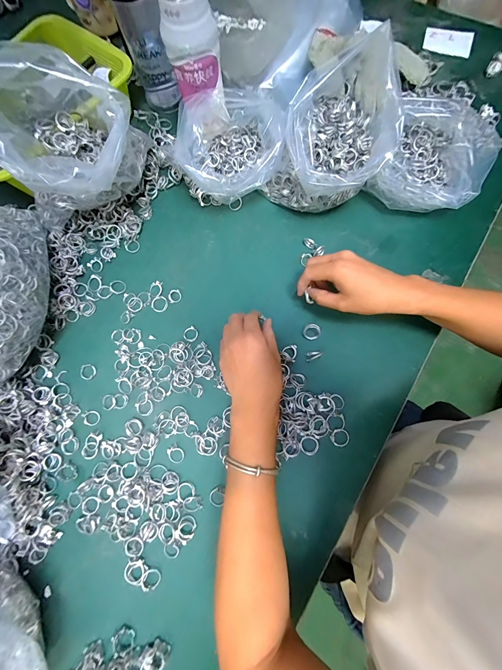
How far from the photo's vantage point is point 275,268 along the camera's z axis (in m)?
0.404

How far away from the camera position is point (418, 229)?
15.56 inches

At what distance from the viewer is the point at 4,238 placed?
0.298m

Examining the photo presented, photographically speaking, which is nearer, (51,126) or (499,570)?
(499,570)

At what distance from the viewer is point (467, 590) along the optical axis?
159 mm

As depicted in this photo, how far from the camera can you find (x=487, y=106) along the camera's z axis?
0.419 m

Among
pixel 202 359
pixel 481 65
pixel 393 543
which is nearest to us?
pixel 393 543

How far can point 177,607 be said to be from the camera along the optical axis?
32.2 cm

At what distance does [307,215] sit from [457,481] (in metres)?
0.364

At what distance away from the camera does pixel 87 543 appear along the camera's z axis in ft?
1.110

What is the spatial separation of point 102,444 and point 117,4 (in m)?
0.552

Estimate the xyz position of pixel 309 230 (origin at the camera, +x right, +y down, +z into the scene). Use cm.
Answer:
(8.6, -15.5, 41.2)

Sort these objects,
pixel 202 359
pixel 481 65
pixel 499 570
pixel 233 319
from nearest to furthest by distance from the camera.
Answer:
1. pixel 499 570
2. pixel 233 319
3. pixel 202 359
4. pixel 481 65

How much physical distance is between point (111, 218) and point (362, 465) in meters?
0.489

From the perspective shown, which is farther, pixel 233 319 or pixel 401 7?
pixel 401 7

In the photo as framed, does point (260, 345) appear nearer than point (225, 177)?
Yes

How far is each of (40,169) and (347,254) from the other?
1.136 ft

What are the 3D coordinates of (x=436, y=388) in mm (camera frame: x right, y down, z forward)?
(738, 213, 1109)

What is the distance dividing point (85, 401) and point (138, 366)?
0.085 m

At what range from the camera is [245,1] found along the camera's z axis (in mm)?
481

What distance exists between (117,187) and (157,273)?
0.121 m

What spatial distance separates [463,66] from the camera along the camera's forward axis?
46.3 cm

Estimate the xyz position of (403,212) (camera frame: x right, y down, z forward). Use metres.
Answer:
(0.217, -0.175, 0.397)
